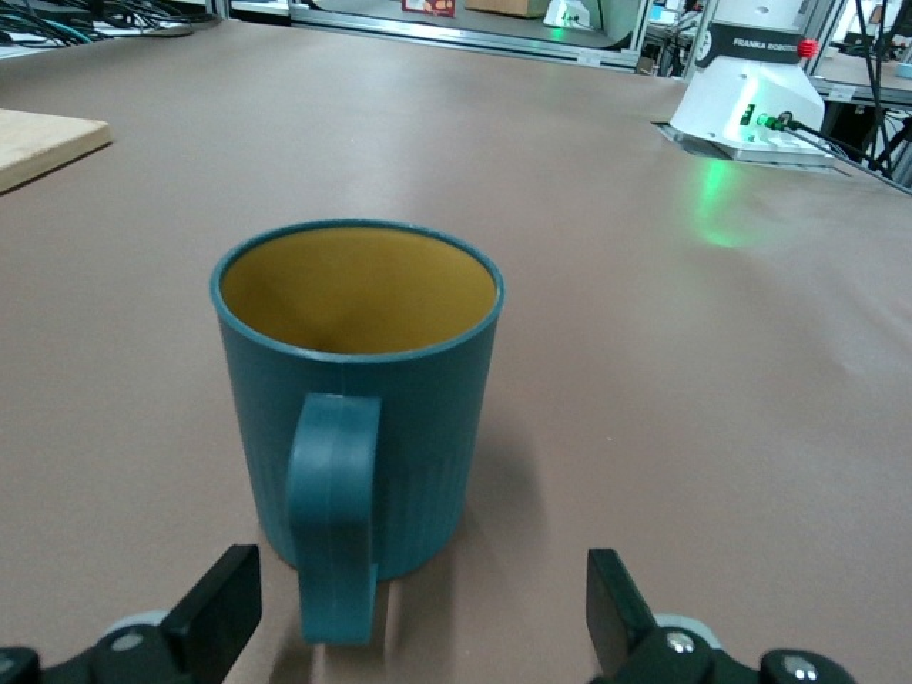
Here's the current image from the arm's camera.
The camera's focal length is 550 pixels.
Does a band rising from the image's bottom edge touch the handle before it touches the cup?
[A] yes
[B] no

[A]

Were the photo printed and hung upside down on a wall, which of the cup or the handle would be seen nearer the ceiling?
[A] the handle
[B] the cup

[A]

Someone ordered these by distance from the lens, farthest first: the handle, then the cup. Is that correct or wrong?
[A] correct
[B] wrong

[B]

